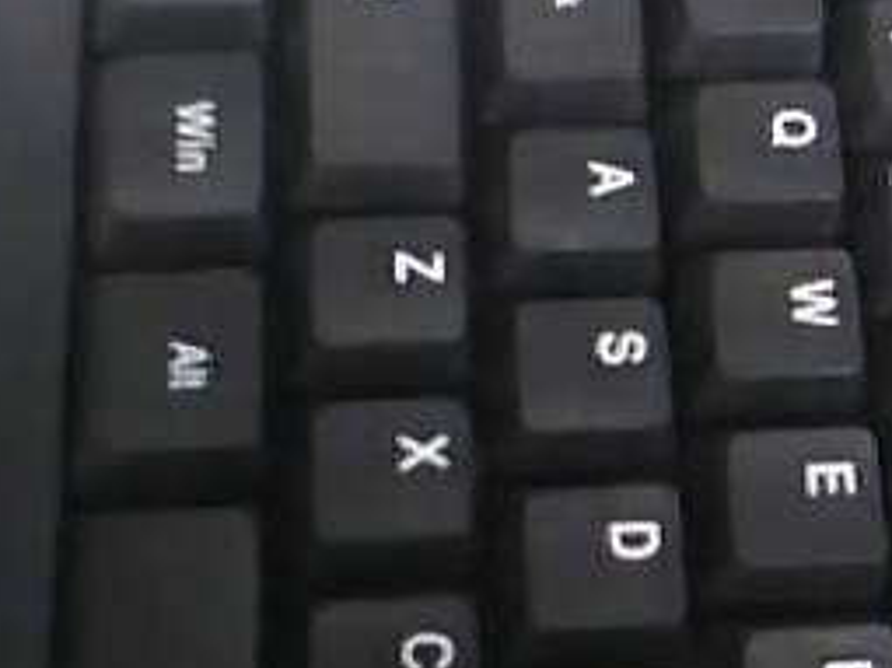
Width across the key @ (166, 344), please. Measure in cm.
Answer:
1.7 cm
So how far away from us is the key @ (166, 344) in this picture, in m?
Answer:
0.162 m
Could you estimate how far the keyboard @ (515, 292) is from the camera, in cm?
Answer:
16.8 cm
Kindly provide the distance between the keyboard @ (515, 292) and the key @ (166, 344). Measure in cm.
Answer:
3.3 cm
